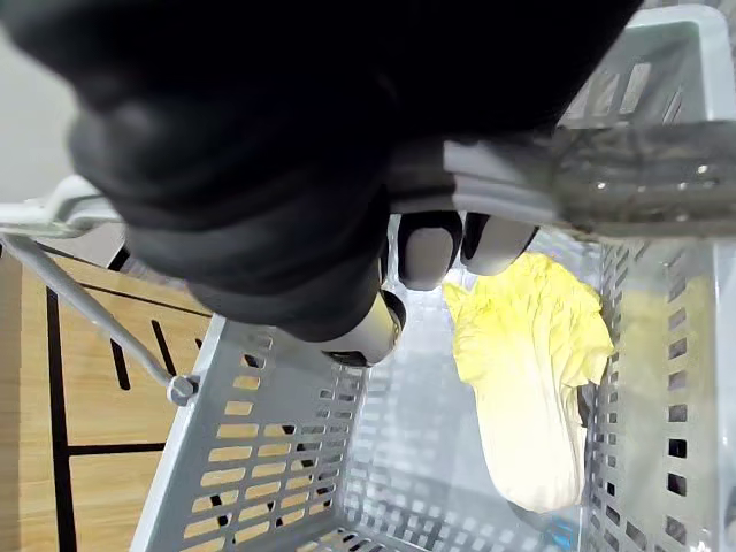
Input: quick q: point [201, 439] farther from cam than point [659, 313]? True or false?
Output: true
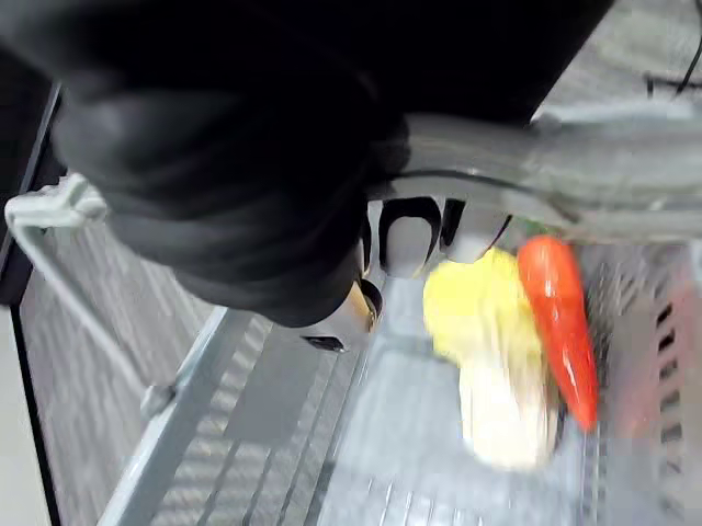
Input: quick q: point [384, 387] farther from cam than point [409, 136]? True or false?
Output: true
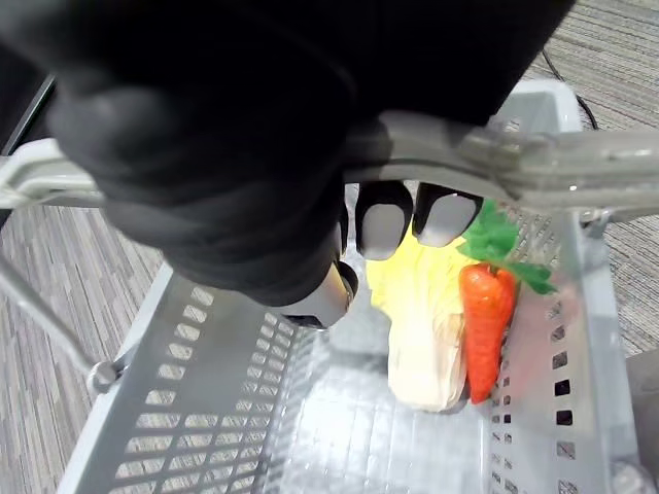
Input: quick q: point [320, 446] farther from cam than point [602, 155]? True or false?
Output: true
